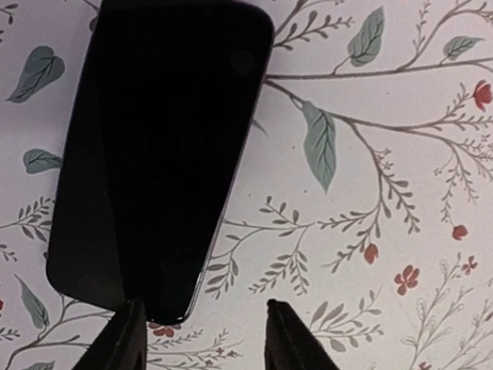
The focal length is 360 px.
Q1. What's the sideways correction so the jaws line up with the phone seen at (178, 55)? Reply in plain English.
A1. The sideways correction needed to align the end effector with the phone is 0.4 inches to the left.

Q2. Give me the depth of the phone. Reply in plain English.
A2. The phone sits 5.5 inches from the camera.

